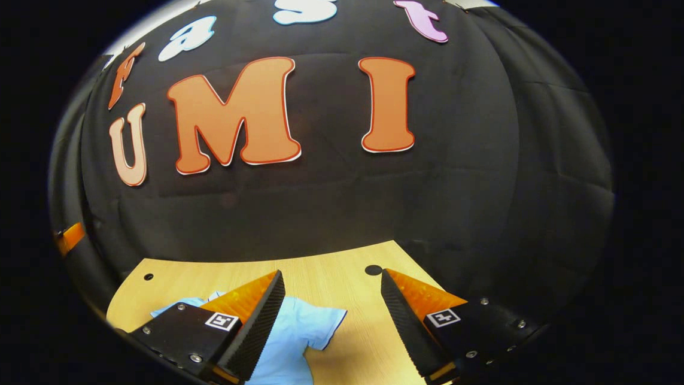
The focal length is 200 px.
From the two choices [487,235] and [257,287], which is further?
[487,235]

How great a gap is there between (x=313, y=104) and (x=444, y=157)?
1.416 feet

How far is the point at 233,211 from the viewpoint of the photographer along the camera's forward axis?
1.554 feet

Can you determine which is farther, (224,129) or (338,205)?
(338,205)

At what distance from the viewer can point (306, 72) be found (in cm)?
37.5

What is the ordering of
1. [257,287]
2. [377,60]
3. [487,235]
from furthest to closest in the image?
[487,235] > [377,60] > [257,287]

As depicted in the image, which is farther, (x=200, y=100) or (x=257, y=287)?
(x=200, y=100)

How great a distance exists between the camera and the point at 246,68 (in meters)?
0.333

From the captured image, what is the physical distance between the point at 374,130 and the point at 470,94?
0.388 metres

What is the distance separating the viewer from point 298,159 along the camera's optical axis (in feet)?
1.495

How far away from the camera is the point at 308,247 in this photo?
57.9cm

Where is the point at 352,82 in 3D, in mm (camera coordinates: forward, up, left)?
(409, 312, -31)

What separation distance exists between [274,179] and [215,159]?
0.171 meters

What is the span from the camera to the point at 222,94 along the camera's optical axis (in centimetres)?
34.4

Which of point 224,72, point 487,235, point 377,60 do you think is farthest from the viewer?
point 487,235

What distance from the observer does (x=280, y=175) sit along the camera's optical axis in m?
0.463

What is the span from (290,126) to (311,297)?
47.7cm

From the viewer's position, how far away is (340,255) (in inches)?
23.30

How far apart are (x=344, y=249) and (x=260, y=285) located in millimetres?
525

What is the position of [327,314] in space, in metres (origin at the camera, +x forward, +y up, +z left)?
(0.343, -0.307, 0.027)

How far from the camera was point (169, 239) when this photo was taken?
458 millimetres

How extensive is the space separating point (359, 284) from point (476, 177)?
49.2 cm

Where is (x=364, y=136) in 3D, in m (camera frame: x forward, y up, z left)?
(0.468, 0.162, -0.058)
